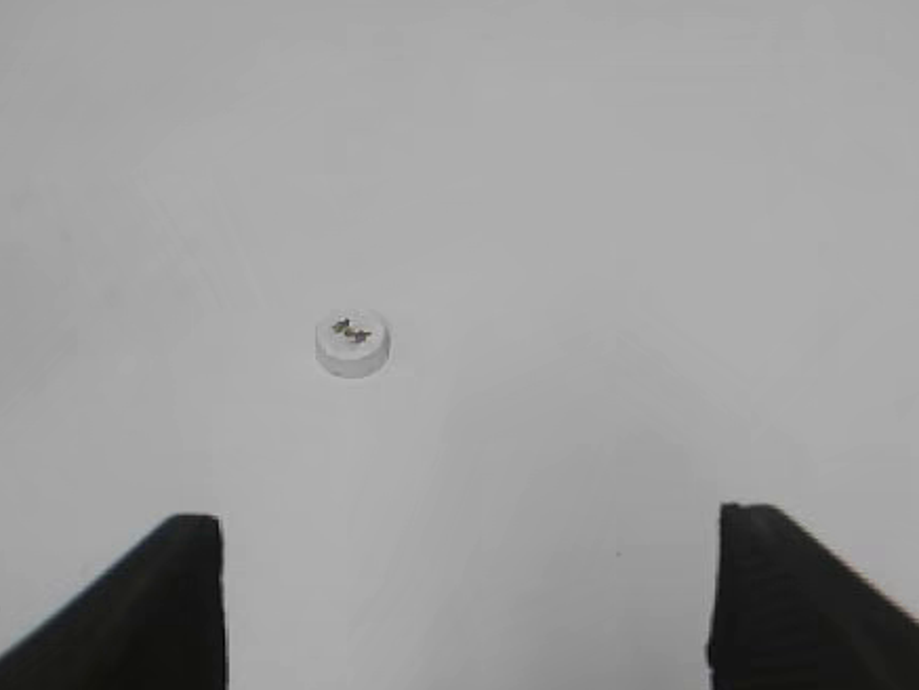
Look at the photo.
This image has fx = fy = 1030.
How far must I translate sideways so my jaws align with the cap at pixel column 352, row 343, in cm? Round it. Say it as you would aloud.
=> five centimetres to the left
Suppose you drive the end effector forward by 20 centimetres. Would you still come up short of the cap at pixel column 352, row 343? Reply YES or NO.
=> YES
